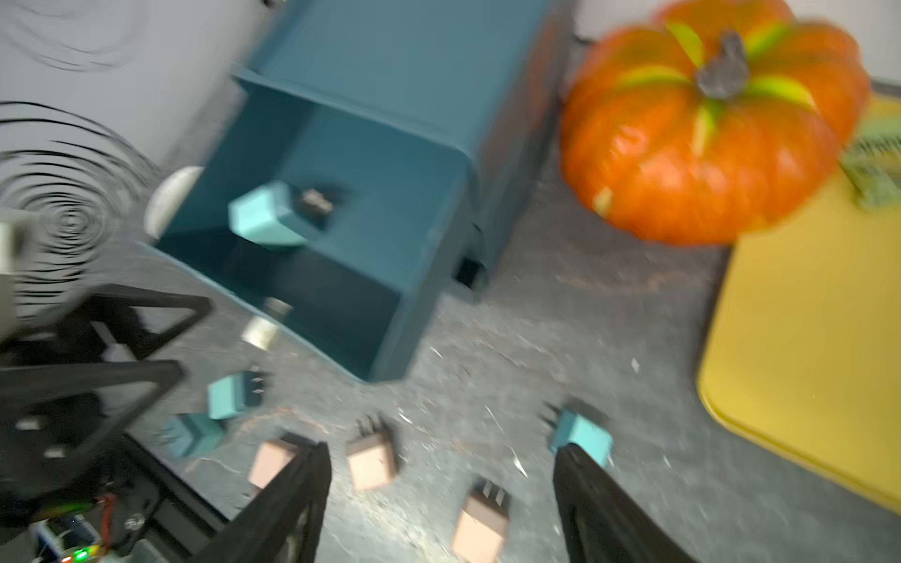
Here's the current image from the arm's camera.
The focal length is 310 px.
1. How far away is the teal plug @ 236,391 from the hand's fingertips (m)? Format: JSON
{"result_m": 0.36}
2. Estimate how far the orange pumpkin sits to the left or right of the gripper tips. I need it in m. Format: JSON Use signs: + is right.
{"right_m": 0.22}
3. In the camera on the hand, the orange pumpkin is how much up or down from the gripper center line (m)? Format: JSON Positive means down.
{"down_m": -0.09}
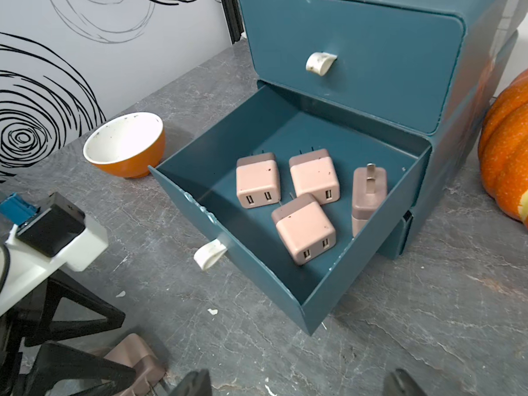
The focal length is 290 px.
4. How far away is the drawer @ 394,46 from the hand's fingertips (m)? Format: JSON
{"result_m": 0.19}
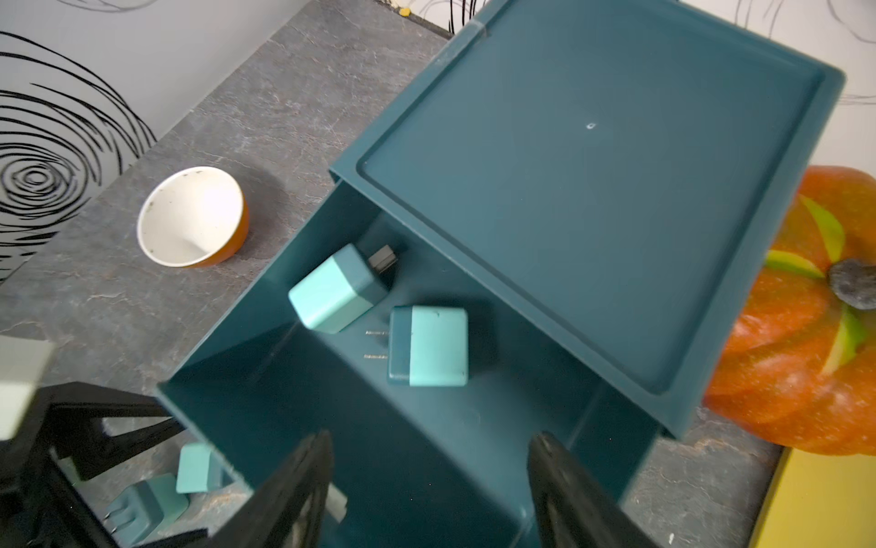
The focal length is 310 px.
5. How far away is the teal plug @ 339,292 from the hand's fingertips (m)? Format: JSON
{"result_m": 0.10}
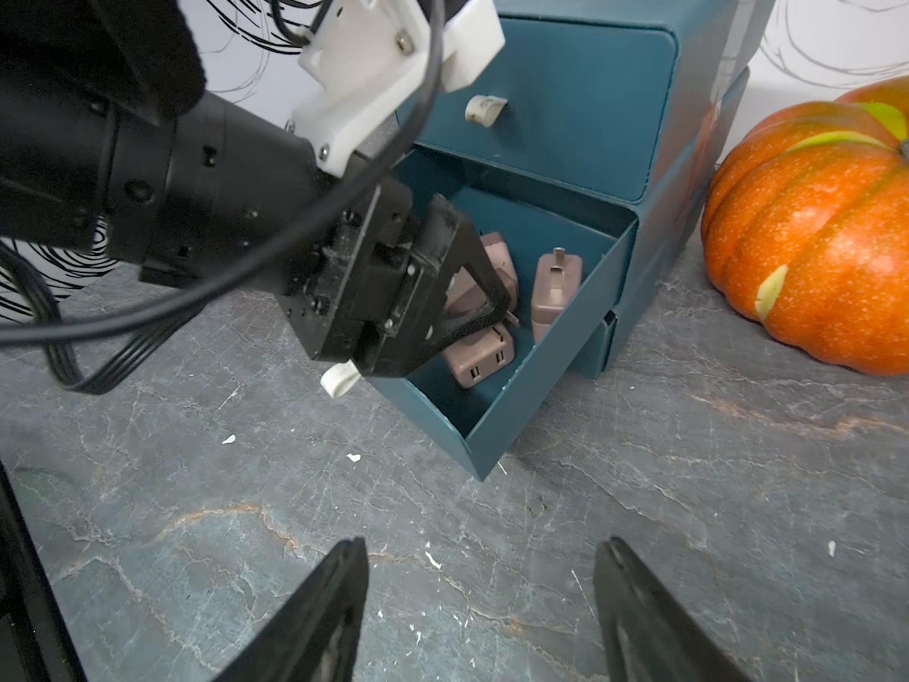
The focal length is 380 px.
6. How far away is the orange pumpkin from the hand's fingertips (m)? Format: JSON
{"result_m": 0.29}
